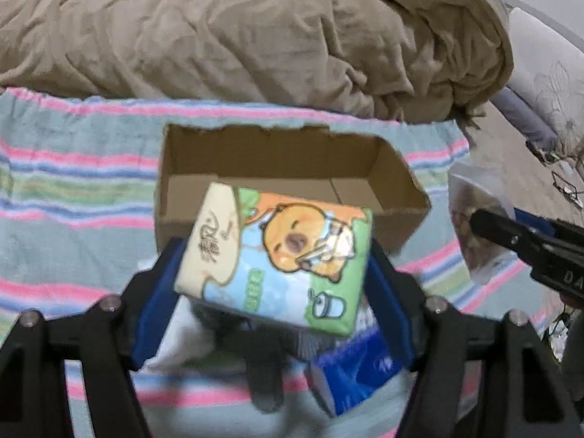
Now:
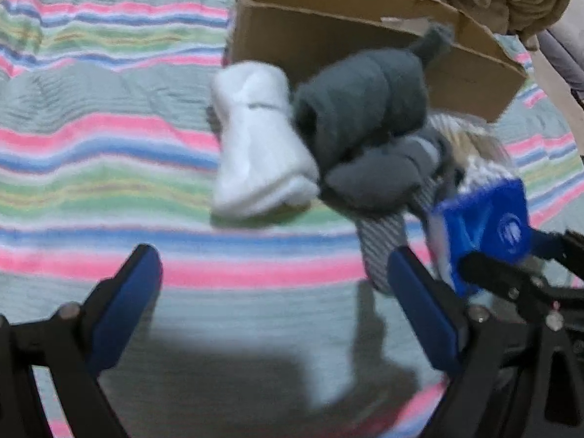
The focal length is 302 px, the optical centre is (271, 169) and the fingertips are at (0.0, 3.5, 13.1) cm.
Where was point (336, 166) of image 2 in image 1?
[226, 334]
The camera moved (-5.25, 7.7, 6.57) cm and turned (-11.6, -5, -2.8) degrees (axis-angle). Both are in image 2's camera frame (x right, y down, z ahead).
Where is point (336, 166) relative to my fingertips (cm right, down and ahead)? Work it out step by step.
Same point in image 1: (226, 334)
Lens distortion: too large to triangulate
Depth by eye ≈ 15.5 cm
Right of the camera = (x − centre x) × depth / focal length = (336 − 271) × 15.5 / 302 = 3.3 cm
Down from the camera = (y − centre y) × depth / focal length = (166 − 169) × 15.5 / 302 = -0.2 cm
From the fingertips = (right, down, depth) − fingertips = (3.3, -0.2, 15.5) − (0.0, 3.5, 13.1) = (3.3, -3.7, 2.4) cm
Would closing now pinch that exact spot? no
